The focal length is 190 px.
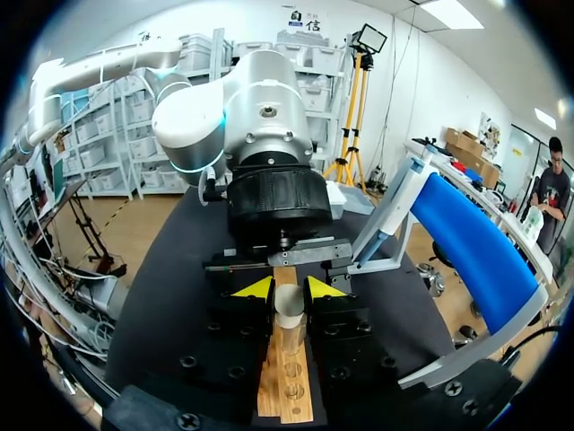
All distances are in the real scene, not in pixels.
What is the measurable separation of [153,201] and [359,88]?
9.187ft

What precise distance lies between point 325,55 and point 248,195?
1807 mm

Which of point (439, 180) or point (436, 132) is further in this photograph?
point (436, 132)

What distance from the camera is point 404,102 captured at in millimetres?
1938

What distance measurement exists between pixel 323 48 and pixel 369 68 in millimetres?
493

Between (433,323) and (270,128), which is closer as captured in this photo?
(270,128)

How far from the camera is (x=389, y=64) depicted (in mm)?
1630

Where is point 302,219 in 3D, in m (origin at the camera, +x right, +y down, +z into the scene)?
(0.006, 0.005, 0.099)

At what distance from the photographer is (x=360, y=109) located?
66.07 inches

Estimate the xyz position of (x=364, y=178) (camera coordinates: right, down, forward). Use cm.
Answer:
(104.9, -45.7, 253.2)

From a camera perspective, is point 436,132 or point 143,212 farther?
point 436,132

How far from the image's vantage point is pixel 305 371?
6.35 inches

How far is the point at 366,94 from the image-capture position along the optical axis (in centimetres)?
189.2

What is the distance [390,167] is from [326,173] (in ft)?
4.457

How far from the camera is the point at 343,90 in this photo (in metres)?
1.434

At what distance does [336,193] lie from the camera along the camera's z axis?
0.558 m

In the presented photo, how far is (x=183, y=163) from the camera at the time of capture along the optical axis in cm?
23.9

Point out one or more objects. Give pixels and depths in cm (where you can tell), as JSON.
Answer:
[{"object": "stopper", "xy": [289, 314], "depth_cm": 9.9}, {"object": "rack", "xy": [285, 395]}]
